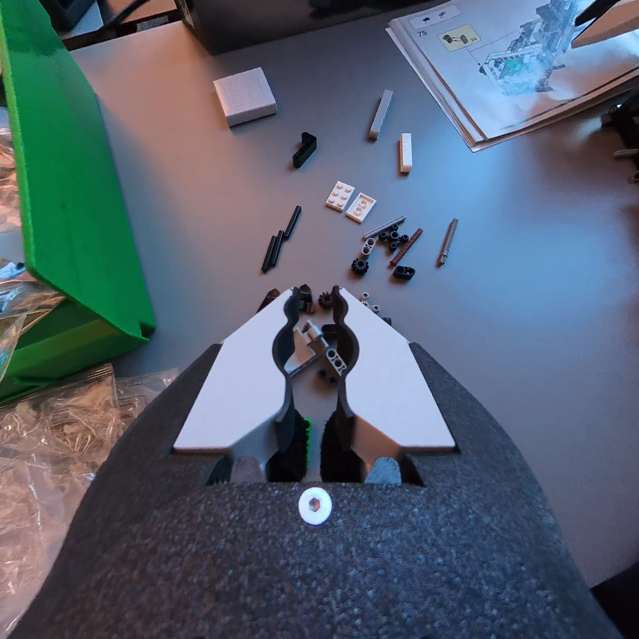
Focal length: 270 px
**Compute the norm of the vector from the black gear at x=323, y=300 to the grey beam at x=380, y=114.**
186 mm

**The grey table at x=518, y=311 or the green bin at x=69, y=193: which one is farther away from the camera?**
the grey table

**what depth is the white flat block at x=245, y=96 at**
248 mm

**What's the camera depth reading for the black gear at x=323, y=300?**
198 mm

